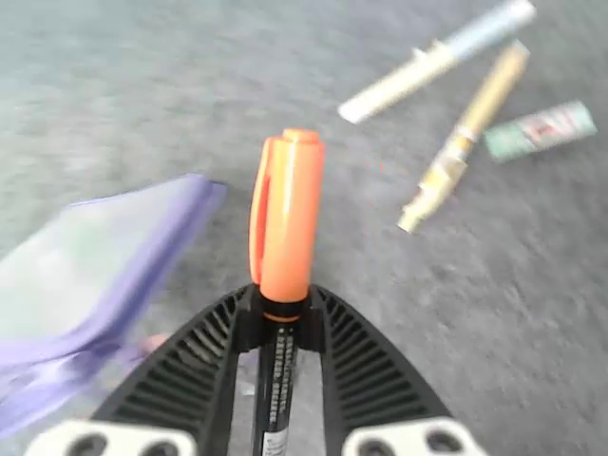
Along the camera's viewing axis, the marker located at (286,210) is 4.6 in out.
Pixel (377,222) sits 11.7 in from the camera.
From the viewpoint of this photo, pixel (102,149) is 14.1 in away.
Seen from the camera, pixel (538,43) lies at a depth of 11.4 in.
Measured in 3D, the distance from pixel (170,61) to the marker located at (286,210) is 11.6 in.
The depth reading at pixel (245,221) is 12.6 in.
